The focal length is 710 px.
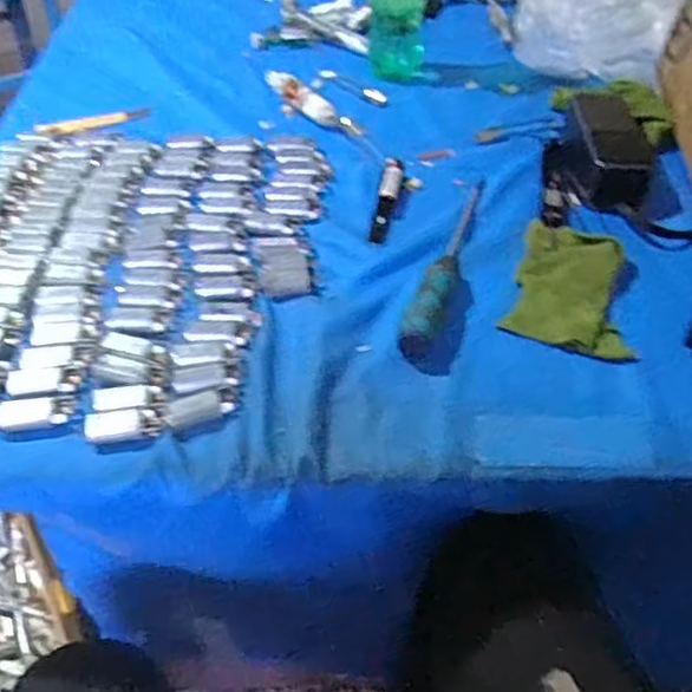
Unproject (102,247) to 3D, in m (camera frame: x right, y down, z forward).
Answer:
(-0.198, -0.080, 0.581)

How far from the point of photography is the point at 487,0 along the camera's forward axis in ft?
3.068

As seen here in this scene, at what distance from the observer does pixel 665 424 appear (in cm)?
49.0

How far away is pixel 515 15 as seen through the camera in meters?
0.905

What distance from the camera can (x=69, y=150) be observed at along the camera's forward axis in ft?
2.218

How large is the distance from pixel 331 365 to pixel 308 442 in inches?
2.80

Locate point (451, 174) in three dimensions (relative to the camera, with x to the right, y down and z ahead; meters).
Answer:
(0.102, -0.166, 0.689)

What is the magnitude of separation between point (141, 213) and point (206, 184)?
6.7 cm

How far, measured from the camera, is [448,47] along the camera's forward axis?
852 mm

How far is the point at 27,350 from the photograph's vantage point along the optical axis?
0.503 metres

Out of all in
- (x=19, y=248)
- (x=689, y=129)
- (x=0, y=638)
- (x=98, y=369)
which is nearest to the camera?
(x=98, y=369)

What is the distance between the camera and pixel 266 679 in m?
0.946

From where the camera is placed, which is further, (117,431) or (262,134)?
(262,134)

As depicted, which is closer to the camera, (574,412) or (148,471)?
(148,471)

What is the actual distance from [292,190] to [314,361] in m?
0.206

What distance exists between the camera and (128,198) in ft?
2.060

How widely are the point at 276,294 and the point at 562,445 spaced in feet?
0.778

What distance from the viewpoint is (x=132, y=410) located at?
0.469 m

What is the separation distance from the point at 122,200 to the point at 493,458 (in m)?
0.391

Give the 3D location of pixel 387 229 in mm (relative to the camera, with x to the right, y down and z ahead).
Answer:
(36, -101, 622)

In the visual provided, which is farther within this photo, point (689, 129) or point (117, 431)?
point (689, 129)

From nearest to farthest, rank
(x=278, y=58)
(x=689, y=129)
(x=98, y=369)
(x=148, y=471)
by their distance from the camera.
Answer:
(x=148, y=471) < (x=98, y=369) < (x=689, y=129) < (x=278, y=58)

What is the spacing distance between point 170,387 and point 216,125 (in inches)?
13.70
